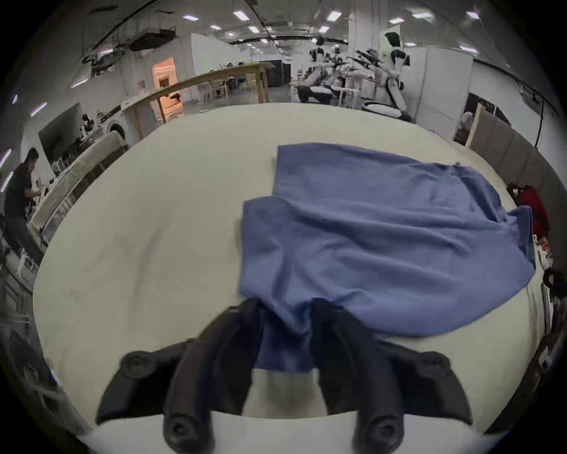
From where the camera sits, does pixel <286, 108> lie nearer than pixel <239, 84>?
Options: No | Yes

Yes

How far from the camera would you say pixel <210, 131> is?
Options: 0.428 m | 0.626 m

0.428 m

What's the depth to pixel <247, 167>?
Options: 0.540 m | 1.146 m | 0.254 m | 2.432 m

0.254 m

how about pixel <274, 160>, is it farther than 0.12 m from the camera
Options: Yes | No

Yes

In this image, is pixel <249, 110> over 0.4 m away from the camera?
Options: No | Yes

Yes

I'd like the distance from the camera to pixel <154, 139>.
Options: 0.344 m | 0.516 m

0.516 m

